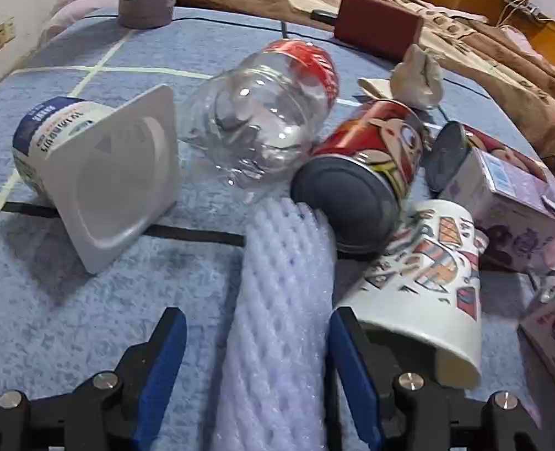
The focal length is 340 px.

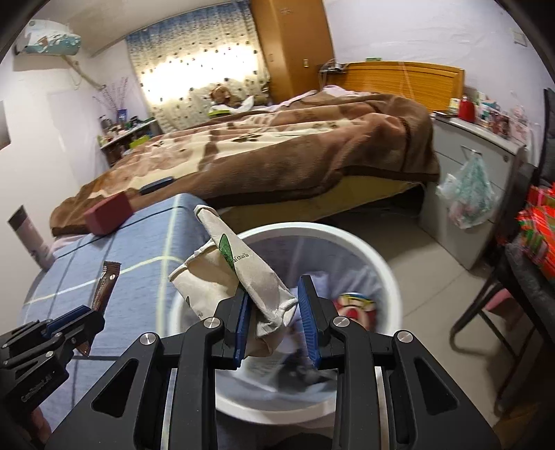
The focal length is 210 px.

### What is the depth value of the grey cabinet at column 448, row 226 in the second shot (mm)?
Maybe 688 mm.

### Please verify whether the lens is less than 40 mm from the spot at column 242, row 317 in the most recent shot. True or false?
false

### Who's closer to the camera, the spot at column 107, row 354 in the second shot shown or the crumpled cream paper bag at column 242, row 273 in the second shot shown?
The crumpled cream paper bag at column 242, row 273 in the second shot shown, I think.

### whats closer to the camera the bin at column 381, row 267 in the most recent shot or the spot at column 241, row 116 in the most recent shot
The bin at column 381, row 267 in the most recent shot is closer.

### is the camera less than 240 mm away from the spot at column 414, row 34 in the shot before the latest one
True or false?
false

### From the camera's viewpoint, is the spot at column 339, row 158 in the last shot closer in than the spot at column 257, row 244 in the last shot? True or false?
false

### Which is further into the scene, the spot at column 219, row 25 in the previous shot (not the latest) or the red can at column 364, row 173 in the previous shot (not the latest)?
The spot at column 219, row 25 in the previous shot (not the latest) is further.

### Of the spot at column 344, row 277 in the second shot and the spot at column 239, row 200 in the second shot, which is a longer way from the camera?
The spot at column 239, row 200 in the second shot is further away.

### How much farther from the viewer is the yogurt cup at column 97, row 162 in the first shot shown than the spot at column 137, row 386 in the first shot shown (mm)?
The gap is 30 mm.

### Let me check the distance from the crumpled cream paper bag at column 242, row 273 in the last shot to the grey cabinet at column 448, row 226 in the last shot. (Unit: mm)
About 968 mm, straight-line.

